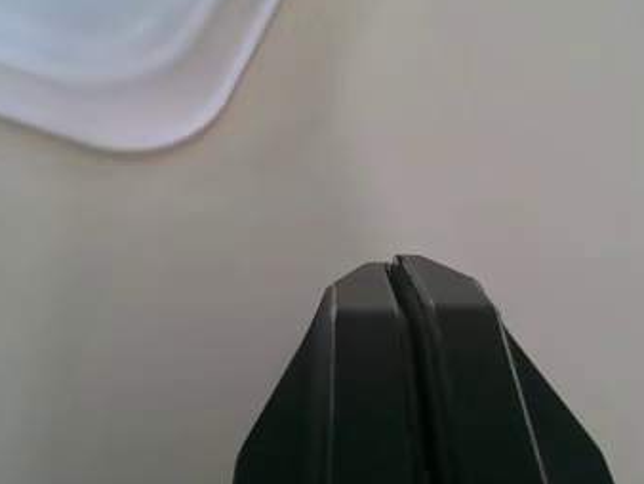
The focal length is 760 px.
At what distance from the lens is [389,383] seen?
2.56 inches

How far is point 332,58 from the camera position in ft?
0.480

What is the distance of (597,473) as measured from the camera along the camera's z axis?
0.060 m

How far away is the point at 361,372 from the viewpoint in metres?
0.066

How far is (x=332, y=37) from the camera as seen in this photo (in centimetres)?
14.8

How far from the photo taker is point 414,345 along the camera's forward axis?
0.071 metres

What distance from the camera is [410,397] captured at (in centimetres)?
6.5

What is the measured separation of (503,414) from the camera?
6.2 cm
